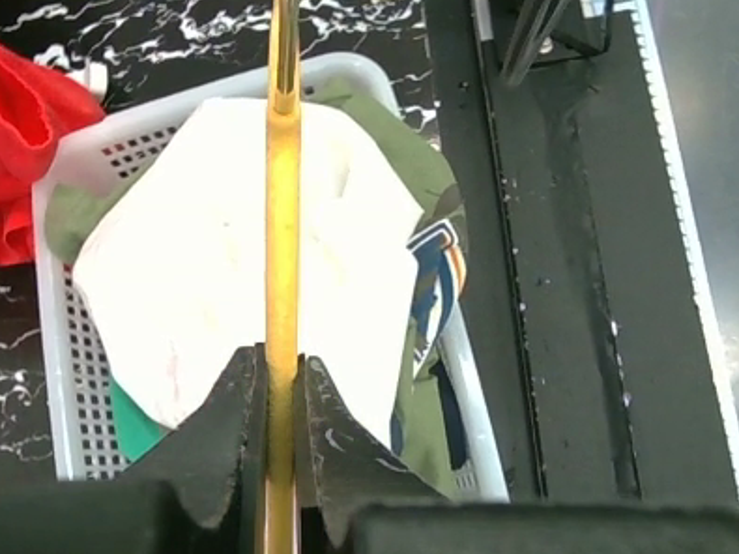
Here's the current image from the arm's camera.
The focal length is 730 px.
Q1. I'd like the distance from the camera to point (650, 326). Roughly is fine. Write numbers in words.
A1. Fifty-three centimetres.

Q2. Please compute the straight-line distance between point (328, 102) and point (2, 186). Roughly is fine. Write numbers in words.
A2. Twenty-six centimetres.

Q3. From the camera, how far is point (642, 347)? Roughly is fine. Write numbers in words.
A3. Fifty-two centimetres.

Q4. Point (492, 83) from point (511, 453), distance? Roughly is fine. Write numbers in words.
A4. Twenty-nine centimetres.

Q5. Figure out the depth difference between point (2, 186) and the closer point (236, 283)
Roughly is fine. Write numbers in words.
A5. Sixteen centimetres.

